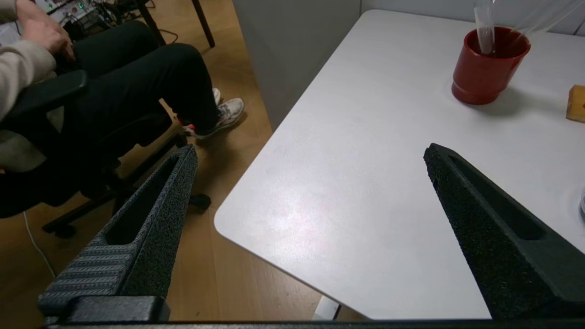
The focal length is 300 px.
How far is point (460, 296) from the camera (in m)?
0.320
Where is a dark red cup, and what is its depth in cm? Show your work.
Location: (484, 72)
Edge pixels: (462, 49), (510, 79)
Apparent size = √((510 - 462)² + (79 - 49)²) = 57 px
Physical size ≈ 7.8 cm
Depth = focal length × physical size / apparent size = 300 × 7.8 / 57 = 41.1 cm
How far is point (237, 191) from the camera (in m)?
0.450
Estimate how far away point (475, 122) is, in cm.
44.4
